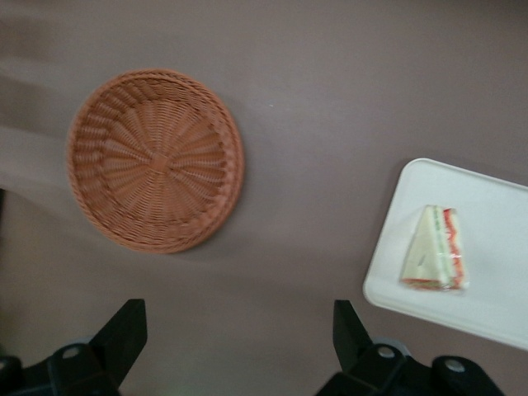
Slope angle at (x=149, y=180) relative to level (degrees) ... 1
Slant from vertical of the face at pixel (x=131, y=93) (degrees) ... 30
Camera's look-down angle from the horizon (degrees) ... 83
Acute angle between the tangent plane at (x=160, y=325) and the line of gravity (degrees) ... 90
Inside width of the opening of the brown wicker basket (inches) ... 10.8
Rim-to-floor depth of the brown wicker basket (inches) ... 1.7
